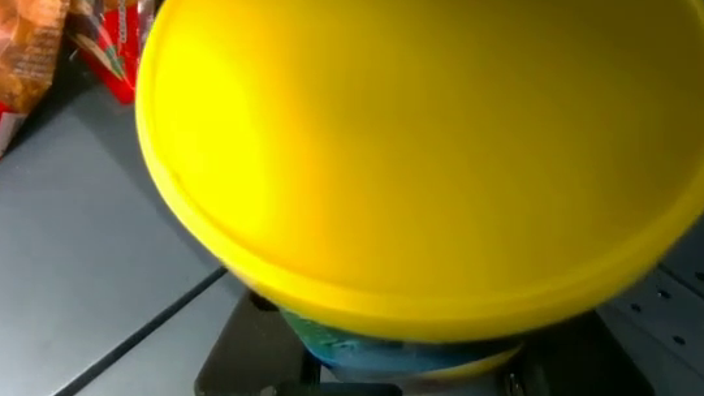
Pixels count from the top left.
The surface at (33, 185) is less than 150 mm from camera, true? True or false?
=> false
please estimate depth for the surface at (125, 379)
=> 227 mm
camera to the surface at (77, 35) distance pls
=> 299 mm
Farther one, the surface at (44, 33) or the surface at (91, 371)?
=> the surface at (44, 33)
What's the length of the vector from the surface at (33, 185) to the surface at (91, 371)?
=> 141 mm
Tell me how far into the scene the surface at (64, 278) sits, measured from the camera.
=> 257 mm
